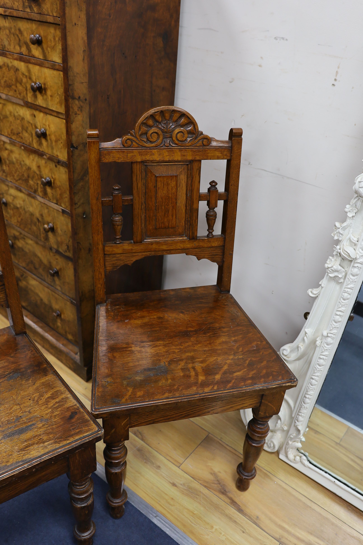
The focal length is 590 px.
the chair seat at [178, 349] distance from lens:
5.0 feet
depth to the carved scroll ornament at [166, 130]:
5.0 feet
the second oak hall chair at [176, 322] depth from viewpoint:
5.3 feet
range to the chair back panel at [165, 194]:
5.3 feet
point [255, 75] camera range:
5.5 feet
